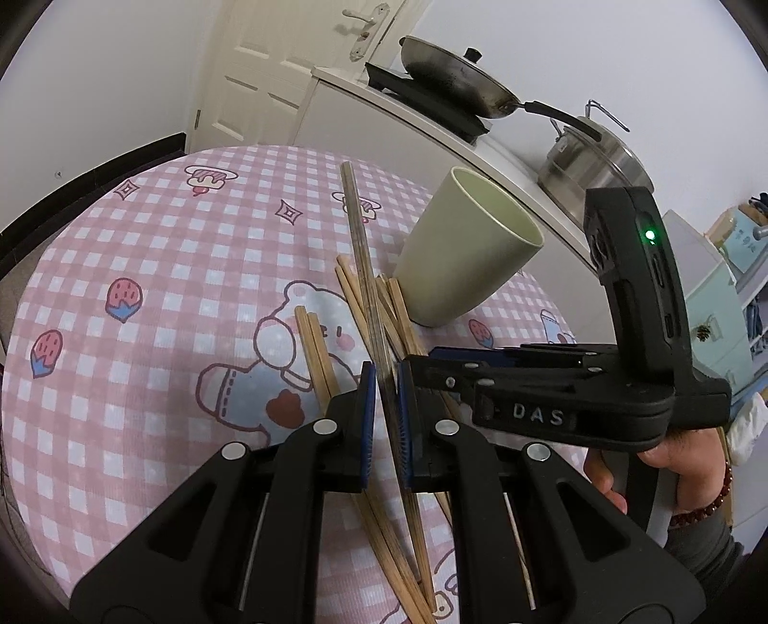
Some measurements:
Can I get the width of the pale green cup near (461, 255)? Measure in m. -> 0.069
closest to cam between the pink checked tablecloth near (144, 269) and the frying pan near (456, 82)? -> pink checked tablecloth
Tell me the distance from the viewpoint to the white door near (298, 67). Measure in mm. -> 844
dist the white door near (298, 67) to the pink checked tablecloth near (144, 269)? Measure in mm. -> 1120
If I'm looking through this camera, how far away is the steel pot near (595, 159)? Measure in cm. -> 47.8
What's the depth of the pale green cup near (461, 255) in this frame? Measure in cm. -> 16.9
